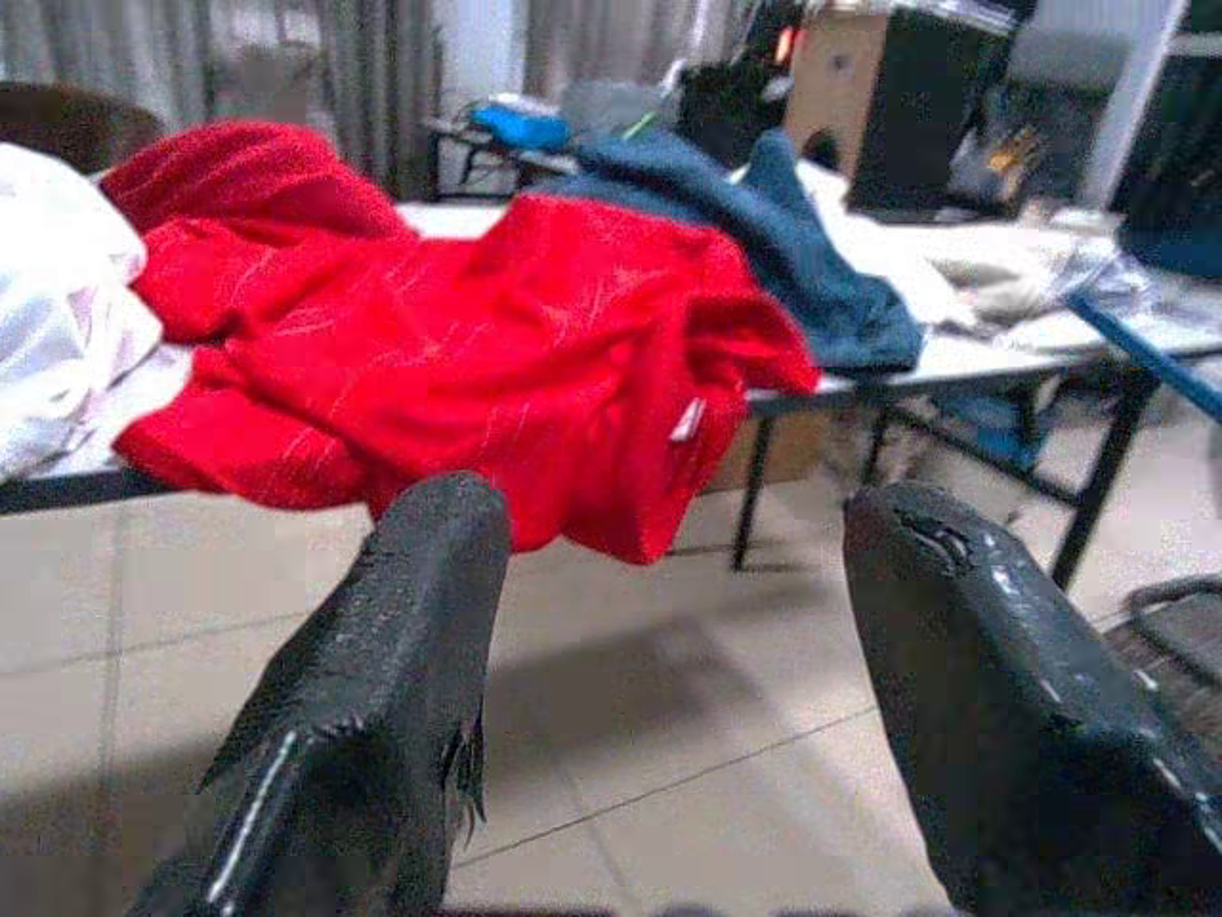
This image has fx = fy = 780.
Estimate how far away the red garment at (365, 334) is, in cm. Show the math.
Physical size ≈ 37.6 cm
Edge pixels: (135, 285), (744, 415)
Size in the image = √((744 - 135)² + (415 - 285)²) = 623 px
Distance = focal length × physical size / size in the image = 780 × 37.6 / 623 = 47.1 cm
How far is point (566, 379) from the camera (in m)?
0.434
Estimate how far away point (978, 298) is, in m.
0.733
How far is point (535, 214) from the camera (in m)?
0.549
